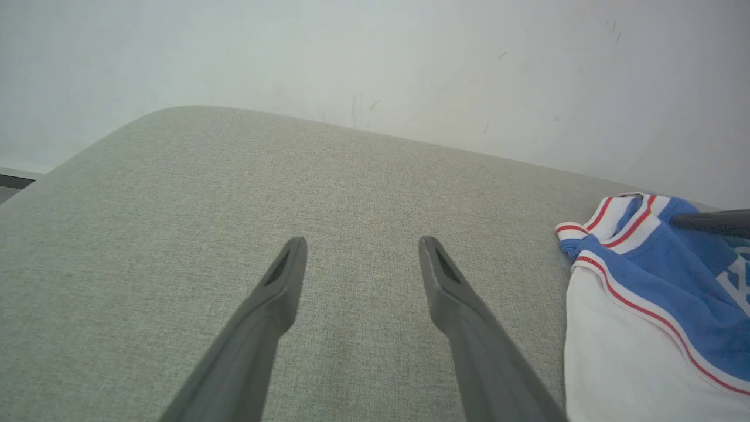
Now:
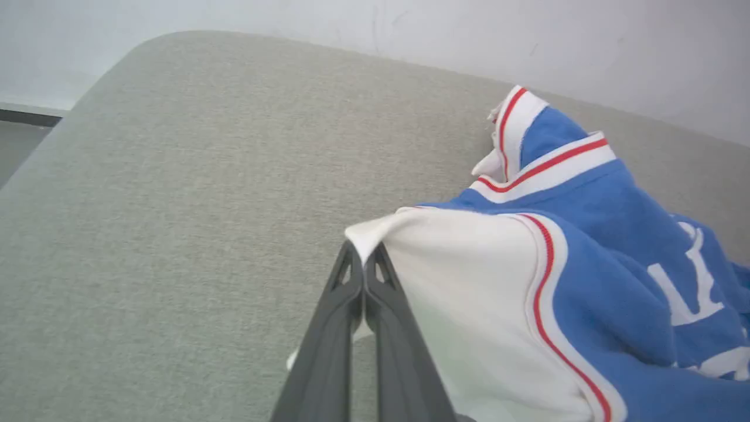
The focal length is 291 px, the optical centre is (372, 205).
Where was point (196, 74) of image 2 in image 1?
[197, 129]
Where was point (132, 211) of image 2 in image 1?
[119, 218]
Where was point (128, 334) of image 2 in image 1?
[91, 318]
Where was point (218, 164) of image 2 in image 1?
[206, 187]
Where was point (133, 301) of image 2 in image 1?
[103, 289]
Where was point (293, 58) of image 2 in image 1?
[282, 122]
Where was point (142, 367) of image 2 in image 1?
[97, 348]
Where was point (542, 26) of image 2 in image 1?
[490, 107]
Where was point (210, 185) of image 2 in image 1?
[196, 201]
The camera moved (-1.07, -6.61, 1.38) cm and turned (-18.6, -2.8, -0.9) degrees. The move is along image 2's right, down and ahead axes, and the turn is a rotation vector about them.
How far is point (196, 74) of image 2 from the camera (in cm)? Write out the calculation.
Same point in image 1: (197, 129)
Lens distortion: small
Corrected for the turn = (197, 129) rotated by (18.6, 2.8, 0.9) degrees = (193, 16)
Disparity in y = 16 − 74 = -58 px
Pixels from centre = 16 − 205 = -189 px
Depth = (focal length × move down − pixels from centre × move ahead) ÷ disparity = (291 × (-6.61) − (-189) × 1.38) ÷ (-58) = (-1923.51 − (-260.82)) ÷ (-58) = -1662.69 ÷ (-58) = 28.7 cm
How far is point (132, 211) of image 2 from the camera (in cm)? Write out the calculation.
Same point in image 1: (119, 218)
Lens distortion: small
Corrected for the turn = (119, 218) rotated by (18.6, 2.8, 0.9) degrees = (134, 119)
Disparity in y = 119 − 211 = -92 px
Pixels from centre = 119 − 205 = -86 px
Depth = (focal length × move down − pixels from centre × move ahead) ÷ disparity = (291 × (-6.61) − (-86) × 1.38) ÷ (-92) = (-1923.51 − (-118.68)) ÷ (-92) = -1804.83 ÷ (-92) = 19.6 cm
